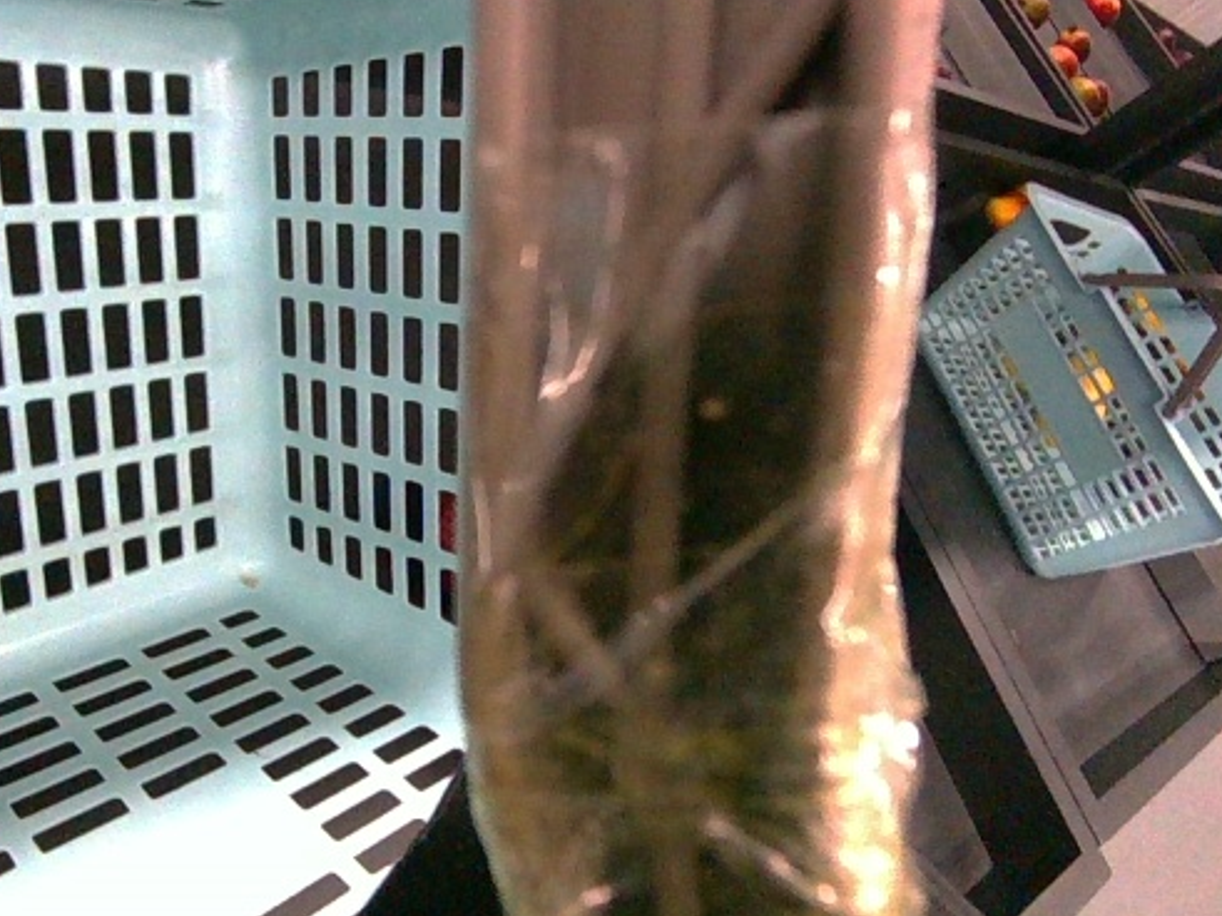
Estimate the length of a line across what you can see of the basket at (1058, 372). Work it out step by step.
Actual size ≈ 36.3 cm
Opposite edges: (1016, 220), (1179, 551)
Apparent size = √((1179 - 1016)² + (551 - 220)²) = 369 px
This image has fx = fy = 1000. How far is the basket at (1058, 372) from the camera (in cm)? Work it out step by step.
Distance from the camera = focal length × actual size / apparent size = 1000 × 36.3 / 369 = 98.4 cm
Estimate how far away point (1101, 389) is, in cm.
97.6
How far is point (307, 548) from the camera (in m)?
0.342
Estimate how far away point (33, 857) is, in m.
0.239
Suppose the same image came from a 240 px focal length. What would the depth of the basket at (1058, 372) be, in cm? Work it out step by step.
Distance from the camera = focal length × actual size / apparent size = 240 × 36.3 / 369 = 23.6 cm
